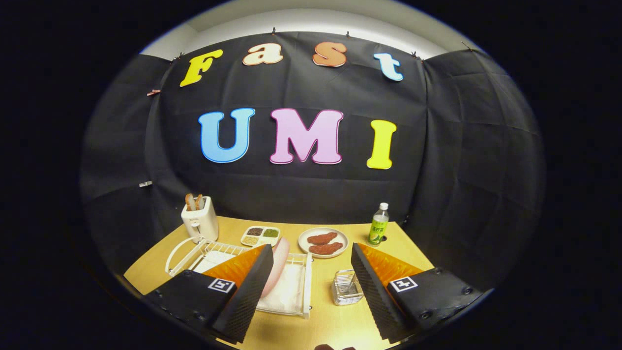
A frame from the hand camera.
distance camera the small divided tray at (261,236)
Around 60.5 cm

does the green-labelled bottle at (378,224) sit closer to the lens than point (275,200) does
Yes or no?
Yes

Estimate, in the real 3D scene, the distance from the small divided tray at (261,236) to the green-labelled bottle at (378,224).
Around 47.0 cm

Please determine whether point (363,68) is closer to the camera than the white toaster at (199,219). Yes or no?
No

